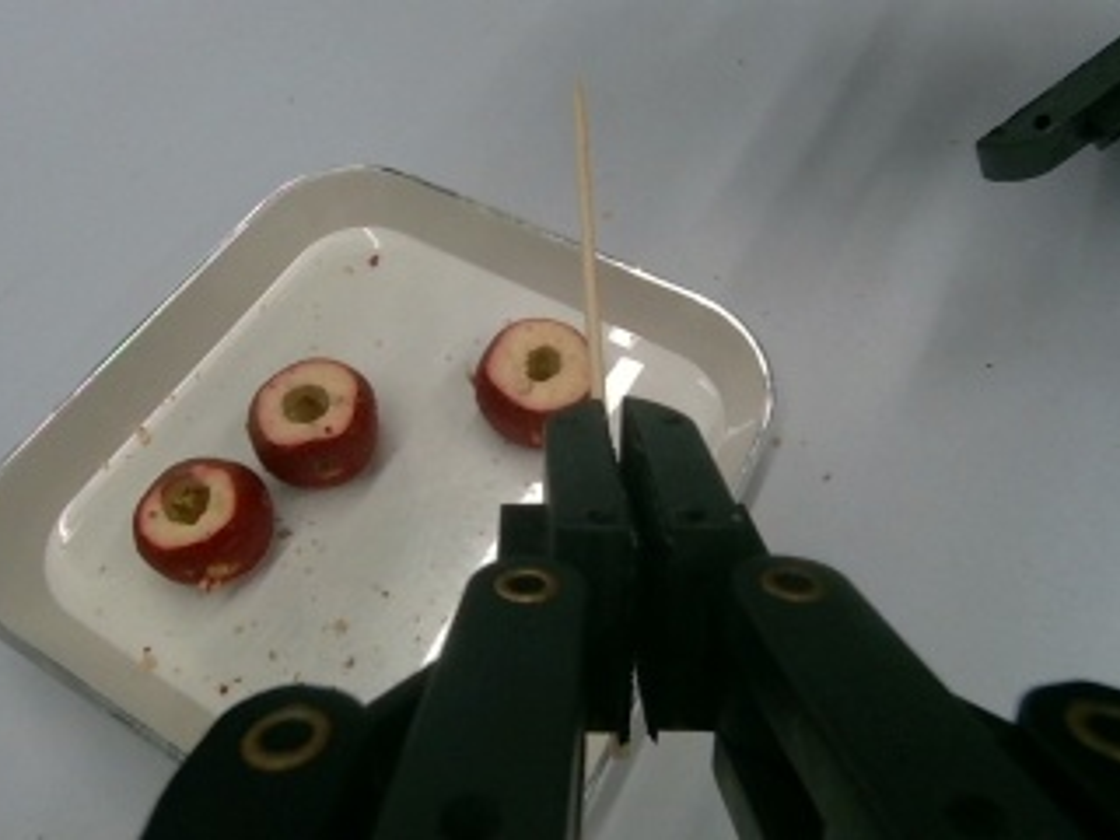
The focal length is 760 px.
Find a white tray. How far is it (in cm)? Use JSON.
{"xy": [369, 271], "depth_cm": 22.1}
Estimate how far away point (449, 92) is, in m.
0.266
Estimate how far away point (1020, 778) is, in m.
0.048
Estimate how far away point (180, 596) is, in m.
0.173
